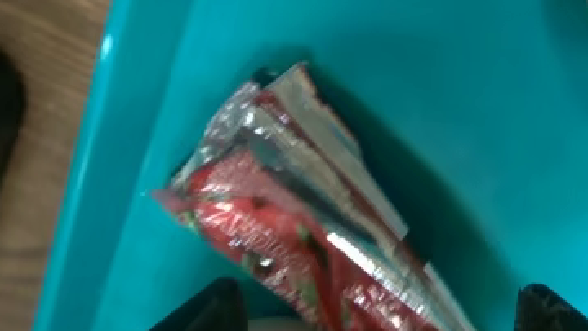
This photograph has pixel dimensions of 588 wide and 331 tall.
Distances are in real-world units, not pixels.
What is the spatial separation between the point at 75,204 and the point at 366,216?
94mm

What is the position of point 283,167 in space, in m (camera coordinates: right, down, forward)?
(-0.002, 0.000, 0.149)

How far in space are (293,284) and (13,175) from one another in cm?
11.6

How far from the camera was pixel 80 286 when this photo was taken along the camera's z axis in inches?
8.13

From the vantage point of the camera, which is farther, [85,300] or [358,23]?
[85,300]

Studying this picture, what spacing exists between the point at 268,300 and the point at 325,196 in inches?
2.37

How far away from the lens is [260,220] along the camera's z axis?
6.15 inches

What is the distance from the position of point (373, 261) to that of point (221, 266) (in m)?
0.067

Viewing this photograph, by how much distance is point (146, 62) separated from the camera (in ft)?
0.533

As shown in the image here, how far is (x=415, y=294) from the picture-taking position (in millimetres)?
143

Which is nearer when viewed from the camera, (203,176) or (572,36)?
(572,36)

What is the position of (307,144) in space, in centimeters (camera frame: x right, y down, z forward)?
(0.4, -0.6, 14.6)

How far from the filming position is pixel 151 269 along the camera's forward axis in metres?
0.205

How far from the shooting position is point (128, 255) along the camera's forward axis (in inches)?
8.10

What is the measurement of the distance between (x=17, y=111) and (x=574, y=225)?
0.182 m

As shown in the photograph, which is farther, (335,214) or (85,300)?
(85,300)

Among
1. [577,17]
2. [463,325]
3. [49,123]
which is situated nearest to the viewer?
[577,17]

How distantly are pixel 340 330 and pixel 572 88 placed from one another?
0.309 ft

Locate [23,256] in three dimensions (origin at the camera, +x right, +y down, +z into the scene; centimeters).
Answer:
(-10.2, 3.4, 22.6)

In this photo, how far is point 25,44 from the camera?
18.4 centimetres

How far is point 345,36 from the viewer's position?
14.5 cm

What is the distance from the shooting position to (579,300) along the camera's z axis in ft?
0.509

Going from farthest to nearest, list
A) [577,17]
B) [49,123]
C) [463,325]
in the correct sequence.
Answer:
1. [49,123]
2. [463,325]
3. [577,17]
